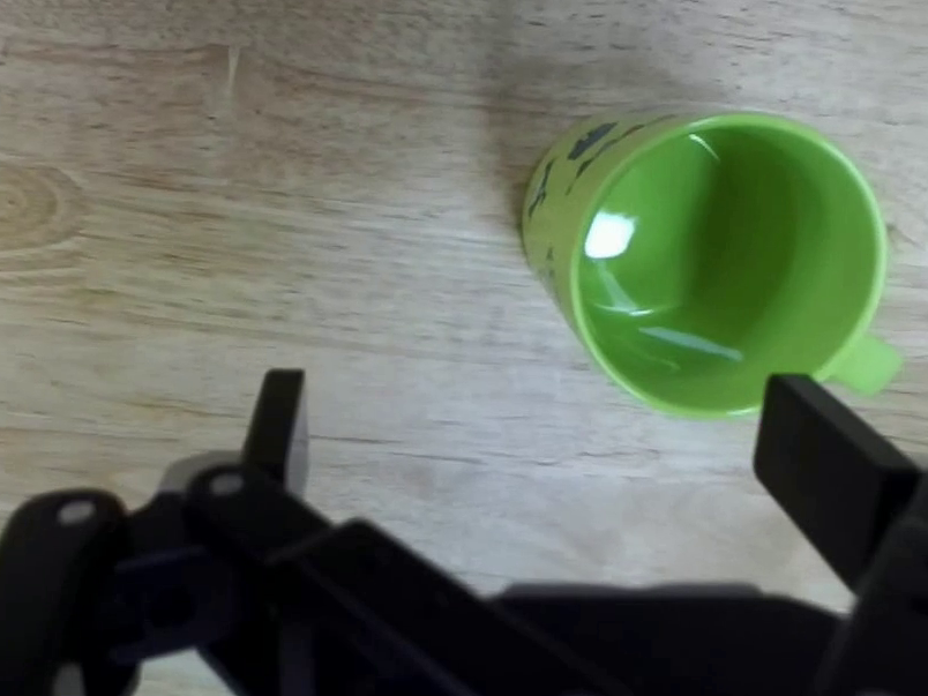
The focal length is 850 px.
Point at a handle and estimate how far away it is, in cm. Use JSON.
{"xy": [869, 363], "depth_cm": 25.5}
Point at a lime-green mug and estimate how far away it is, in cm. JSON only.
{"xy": [705, 238], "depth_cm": 31.4}
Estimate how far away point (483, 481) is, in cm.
35.2
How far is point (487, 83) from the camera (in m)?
0.31
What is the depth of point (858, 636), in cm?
7.9
